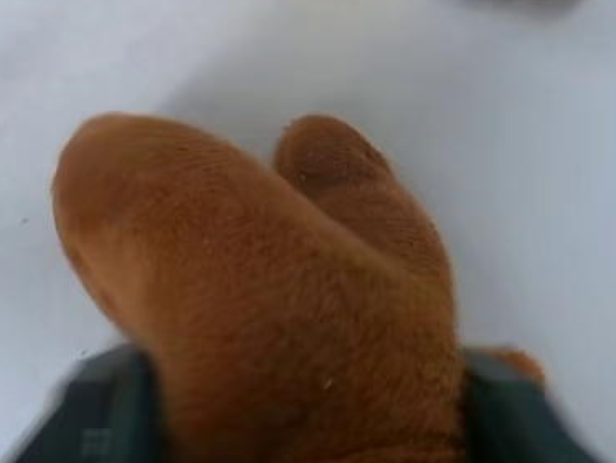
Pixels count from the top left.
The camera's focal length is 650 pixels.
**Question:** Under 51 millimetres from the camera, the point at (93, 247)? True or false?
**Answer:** False

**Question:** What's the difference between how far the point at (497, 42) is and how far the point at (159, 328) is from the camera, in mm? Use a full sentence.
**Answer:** The additional distance from the camera to the point at (497, 42), beyond the point at (159, 328), is 72 millimetres.

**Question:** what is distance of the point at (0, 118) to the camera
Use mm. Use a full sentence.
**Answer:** The point at (0, 118) sits 120 millimetres from the camera.

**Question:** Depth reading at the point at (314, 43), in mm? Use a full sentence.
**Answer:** In camera coordinates, the point at (314, 43) has a depth of 141 millimetres.

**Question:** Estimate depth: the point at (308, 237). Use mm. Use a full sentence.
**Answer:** Seen from the camera, the point at (308, 237) lies at a depth of 77 millimetres.

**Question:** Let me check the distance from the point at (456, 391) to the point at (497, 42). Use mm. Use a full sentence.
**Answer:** The straight-line distance between the point at (456, 391) and the point at (497, 42) is 94 millimetres.

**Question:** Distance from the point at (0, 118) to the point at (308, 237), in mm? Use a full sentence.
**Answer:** Going straight from the point at (308, 237) to the point at (0, 118) covers 76 millimetres.

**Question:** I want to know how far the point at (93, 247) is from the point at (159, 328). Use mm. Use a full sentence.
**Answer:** From the point at (93, 247) to the point at (159, 328) it is 21 millimetres.

